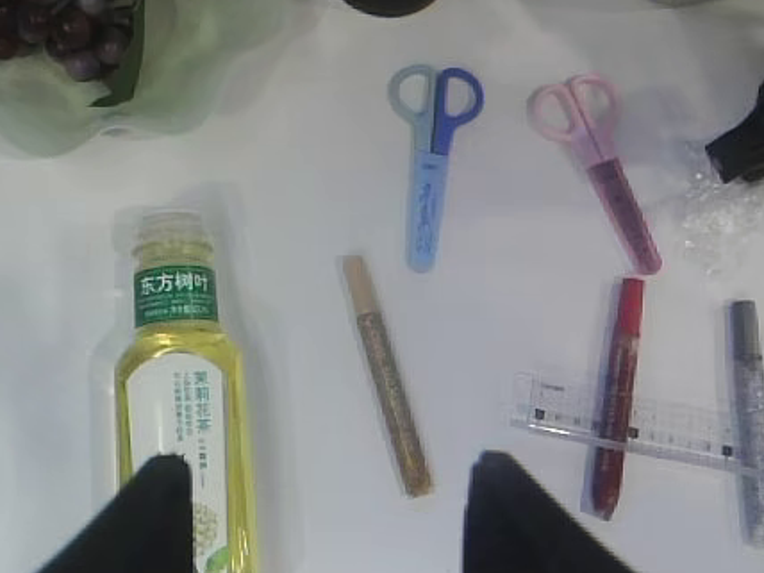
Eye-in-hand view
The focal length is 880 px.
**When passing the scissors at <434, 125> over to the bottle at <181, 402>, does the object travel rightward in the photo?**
no

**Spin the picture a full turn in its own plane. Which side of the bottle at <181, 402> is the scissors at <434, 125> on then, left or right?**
right

